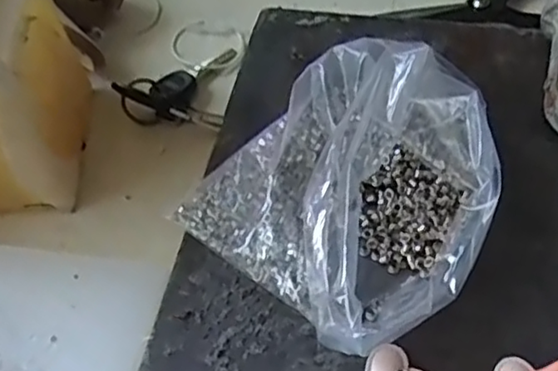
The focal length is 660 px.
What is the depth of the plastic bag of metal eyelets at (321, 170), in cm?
33.5
